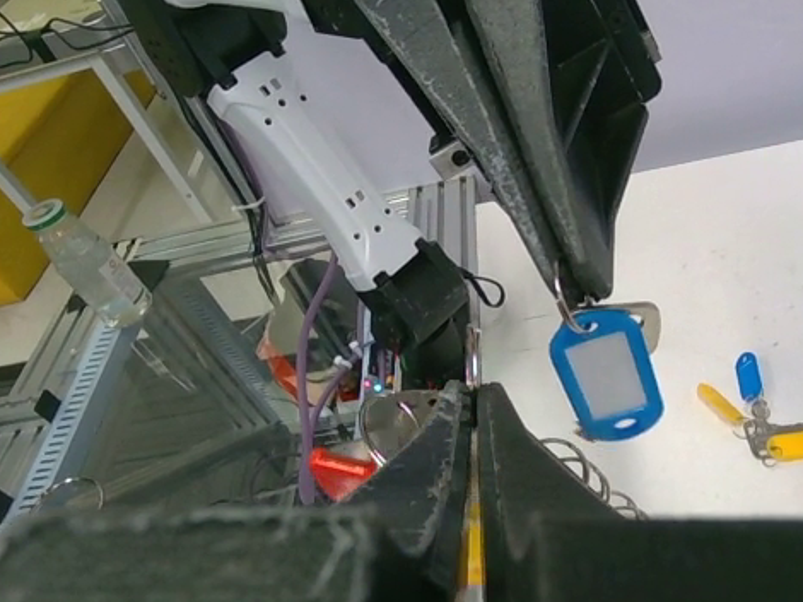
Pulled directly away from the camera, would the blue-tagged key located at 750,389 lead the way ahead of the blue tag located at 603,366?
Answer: Yes
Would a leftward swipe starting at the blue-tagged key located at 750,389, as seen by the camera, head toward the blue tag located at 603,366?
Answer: Yes
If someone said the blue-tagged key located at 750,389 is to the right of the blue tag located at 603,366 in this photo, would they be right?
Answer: Yes
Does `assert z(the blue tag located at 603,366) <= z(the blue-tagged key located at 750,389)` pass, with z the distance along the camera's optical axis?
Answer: Yes
